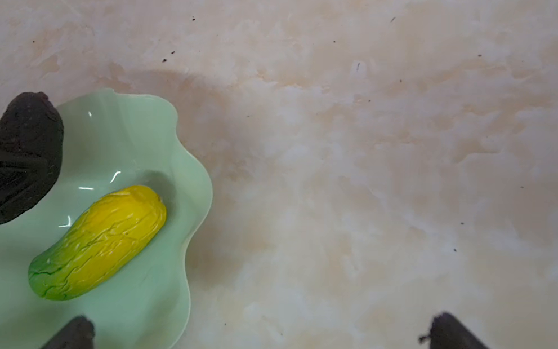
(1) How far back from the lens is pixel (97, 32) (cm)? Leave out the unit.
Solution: 42.9
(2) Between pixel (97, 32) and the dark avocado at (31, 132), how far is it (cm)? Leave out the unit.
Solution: 21.8
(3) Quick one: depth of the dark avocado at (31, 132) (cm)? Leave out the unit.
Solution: 26.0
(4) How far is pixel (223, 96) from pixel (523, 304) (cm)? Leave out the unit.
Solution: 25.6
